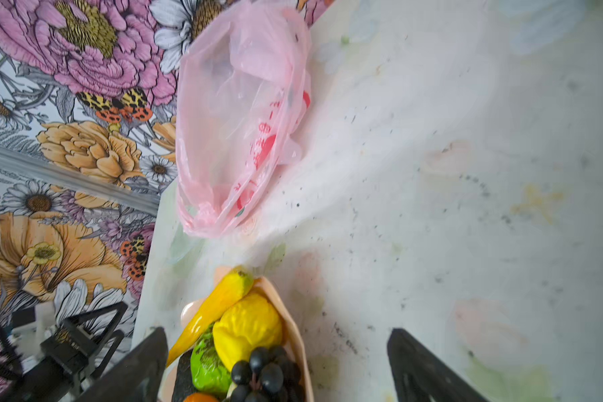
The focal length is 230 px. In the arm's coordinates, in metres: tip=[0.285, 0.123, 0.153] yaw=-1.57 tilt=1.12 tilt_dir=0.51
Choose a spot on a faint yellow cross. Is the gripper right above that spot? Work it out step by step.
Faint yellow cross: pixel (537, 201)
Spot straight below the gripper: (399, 332)
Gap right in the picture ≈ 0.106 m
Gap up in the picture ≈ 0.077 m
Picture right, in the arm's axes = (cos(yaw), sin(yaw)) = (cos(-1.57), sin(-1.57)) = (0.001, -1.000)
Picture up, in the arm's axes = (-sin(yaw), cos(yaw)) = (1.000, 0.001)
Move = gap right * picture right + gap up * picture up = 0.106 * (0.001, -1.000) + 0.077 * (1.000, 0.001) = (0.077, -0.106) m
New position = tip + move = (0.285, 0.123) + (0.077, -0.106) = (0.362, 0.017) m
Length of the move = sqrt(0.077^2 + (-0.106)^2) = 0.131 m
Lined up (within 0.02 m)? 0.131 >= 0.02, so no
